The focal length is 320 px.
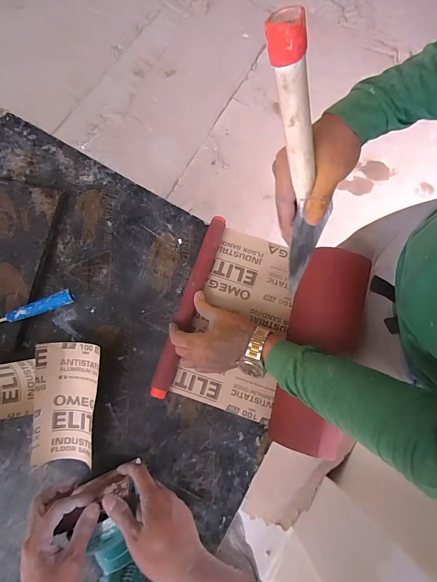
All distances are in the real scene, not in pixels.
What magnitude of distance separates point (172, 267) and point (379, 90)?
38.1 centimetres

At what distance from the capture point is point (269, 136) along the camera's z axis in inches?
59.39

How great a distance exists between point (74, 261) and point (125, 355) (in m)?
0.195

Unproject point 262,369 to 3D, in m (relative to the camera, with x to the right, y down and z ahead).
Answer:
(0.063, 0.115, 0.471)

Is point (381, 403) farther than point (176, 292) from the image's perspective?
No

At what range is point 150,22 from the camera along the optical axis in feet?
5.345

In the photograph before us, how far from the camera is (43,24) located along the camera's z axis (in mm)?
1595

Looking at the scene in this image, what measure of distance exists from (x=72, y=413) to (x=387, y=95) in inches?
23.45

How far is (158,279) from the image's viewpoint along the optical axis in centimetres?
56.5

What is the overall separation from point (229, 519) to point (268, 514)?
3.045ft

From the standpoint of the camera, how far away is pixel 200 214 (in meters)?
1.459

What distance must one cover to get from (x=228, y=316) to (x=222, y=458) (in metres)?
0.235

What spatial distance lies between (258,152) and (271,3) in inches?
37.22

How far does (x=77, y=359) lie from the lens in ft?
1.641

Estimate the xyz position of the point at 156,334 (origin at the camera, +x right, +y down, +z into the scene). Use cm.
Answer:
(-10.9, 7.6, 54.5)

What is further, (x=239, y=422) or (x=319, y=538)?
(x=319, y=538)

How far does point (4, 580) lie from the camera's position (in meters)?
0.460

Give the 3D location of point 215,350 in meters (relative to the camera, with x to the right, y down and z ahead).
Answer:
(-0.006, 0.089, 0.471)

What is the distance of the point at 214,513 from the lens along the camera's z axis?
50.4 centimetres

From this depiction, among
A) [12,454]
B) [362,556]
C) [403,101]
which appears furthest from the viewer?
[362,556]

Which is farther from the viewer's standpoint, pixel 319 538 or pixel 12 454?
pixel 319 538

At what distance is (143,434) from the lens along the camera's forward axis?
0.516 metres

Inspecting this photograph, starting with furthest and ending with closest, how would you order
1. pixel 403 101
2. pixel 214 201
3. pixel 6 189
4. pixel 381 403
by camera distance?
pixel 214 201, pixel 6 189, pixel 381 403, pixel 403 101
